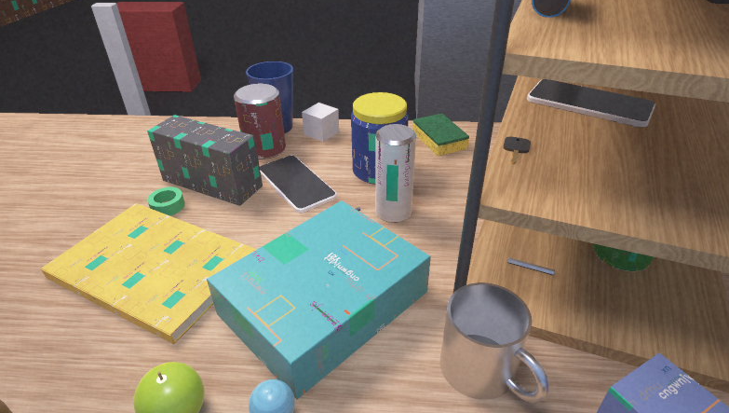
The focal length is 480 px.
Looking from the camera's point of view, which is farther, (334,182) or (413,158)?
(334,182)

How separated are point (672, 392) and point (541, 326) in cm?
14.1

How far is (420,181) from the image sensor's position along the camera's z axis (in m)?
0.772

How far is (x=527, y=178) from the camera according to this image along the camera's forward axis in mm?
490

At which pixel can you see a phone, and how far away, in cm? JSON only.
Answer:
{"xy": [297, 184], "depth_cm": 75.5}

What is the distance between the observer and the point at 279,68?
0.885m

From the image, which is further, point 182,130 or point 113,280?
point 182,130

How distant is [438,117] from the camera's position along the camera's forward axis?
88.5cm

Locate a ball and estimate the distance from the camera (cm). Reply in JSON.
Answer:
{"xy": [271, 404], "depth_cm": 42.9}

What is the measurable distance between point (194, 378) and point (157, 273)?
0.192 metres

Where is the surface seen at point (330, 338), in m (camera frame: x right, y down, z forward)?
(-0.033, 0.129, 0.470)

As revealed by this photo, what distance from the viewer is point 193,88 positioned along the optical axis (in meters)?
2.520

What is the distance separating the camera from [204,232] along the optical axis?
0.652m

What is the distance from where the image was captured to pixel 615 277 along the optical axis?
1.901ft

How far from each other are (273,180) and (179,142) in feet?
0.494

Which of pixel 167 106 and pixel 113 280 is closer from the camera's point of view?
pixel 113 280

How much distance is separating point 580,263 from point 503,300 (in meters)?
0.173

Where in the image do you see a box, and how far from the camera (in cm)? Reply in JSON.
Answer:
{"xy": [207, 158], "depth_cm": 69.7}

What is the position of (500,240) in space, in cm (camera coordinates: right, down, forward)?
(17.8, 4.5, 63.3)

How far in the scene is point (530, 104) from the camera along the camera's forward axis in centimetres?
62.2

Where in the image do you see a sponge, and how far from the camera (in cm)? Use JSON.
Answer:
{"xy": [440, 134], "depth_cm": 83.6}
